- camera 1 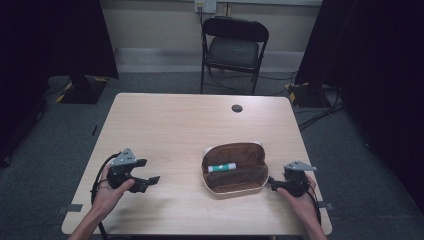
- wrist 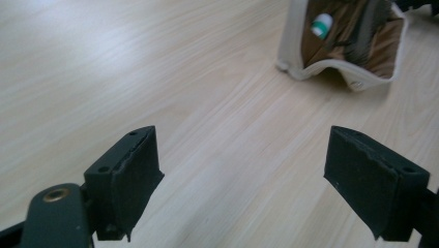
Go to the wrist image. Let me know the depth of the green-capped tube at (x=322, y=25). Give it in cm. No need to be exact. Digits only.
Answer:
29
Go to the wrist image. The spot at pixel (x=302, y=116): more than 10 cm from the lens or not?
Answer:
yes
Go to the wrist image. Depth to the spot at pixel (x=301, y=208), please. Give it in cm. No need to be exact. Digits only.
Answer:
17
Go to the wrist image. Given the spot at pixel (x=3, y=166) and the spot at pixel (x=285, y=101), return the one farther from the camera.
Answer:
spot at pixel (x=285, y=101)
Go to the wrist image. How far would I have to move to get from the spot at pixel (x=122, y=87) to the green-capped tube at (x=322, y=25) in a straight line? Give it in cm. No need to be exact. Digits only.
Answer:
25
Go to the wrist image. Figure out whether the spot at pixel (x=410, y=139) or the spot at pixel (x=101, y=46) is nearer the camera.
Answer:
spot at pixel (x=410, y=139)
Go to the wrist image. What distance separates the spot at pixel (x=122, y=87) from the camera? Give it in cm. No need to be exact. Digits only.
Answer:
23
